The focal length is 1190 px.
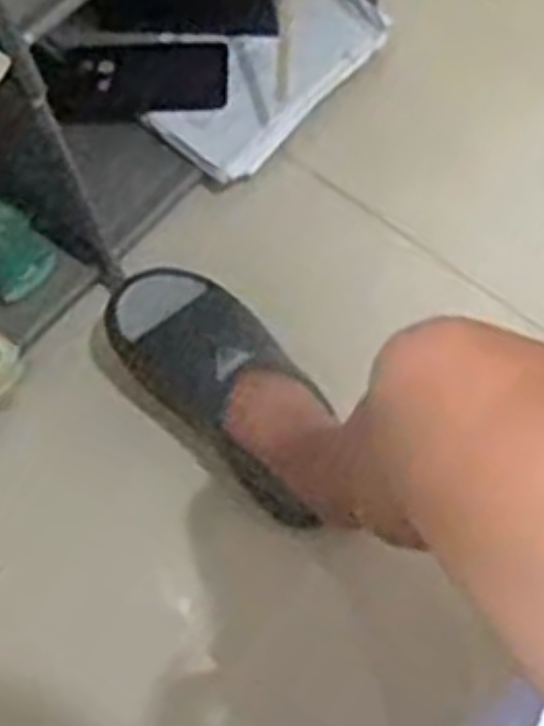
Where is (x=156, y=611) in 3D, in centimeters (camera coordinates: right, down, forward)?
(-10.2, 22.0, 107.9)

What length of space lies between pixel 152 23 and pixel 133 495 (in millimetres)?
481

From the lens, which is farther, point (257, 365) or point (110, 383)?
point (110, 383)

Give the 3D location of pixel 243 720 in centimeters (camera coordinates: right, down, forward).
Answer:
(-2.4, 30.8, 104.2)

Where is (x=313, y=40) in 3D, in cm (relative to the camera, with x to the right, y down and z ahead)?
(4.2, -32.6, 119.5)

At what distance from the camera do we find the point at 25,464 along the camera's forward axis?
1.112 m

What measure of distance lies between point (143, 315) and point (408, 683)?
399 mm

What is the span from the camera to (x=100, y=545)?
1.096m

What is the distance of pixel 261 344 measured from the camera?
1058 millimetres

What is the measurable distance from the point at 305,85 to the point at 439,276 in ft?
0.766

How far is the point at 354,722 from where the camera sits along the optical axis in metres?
1.043

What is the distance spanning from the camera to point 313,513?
1.032 meters

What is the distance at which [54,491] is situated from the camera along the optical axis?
1105 mm

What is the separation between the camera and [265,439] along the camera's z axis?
0.991m

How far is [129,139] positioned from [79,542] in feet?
1.317

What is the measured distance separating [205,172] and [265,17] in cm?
16.8

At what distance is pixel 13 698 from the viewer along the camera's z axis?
1045 mm

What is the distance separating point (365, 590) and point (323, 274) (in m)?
0.295

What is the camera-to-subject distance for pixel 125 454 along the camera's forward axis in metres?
1.126
